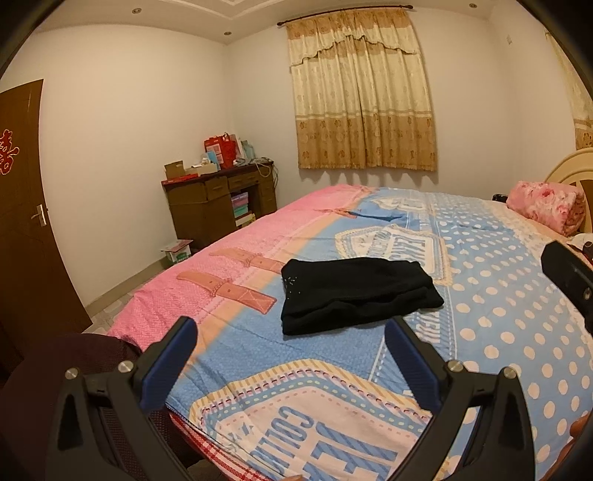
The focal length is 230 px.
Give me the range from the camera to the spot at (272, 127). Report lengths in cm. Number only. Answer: 244.5
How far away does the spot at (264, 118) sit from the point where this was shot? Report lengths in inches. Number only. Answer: 95.8
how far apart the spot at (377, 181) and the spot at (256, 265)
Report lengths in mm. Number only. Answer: 2099
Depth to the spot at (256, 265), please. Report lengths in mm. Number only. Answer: 544
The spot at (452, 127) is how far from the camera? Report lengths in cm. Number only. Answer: 155.3
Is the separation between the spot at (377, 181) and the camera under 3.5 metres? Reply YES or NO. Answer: YES
